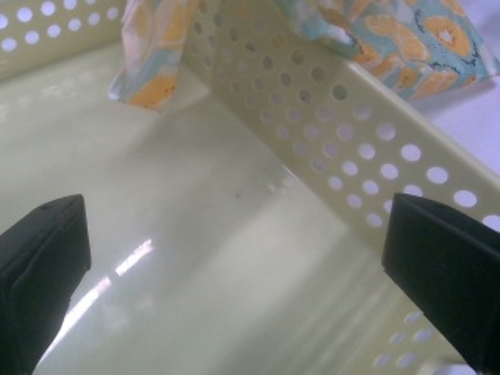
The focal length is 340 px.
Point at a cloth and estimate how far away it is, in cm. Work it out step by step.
Location: (150, 74)
Opposite edges: (122, 44), (180, 56)
Apparent span = √((180 − 122)² + (56 − 44)²) = 59 px
True span ≈ 2.7 cm
Depth = focal length × true span ÷ apparent span = 340 × 2.7 ÷ 59 = 15.6 cm
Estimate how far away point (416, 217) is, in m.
0.083
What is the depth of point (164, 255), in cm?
18.6
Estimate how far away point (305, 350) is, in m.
0.175
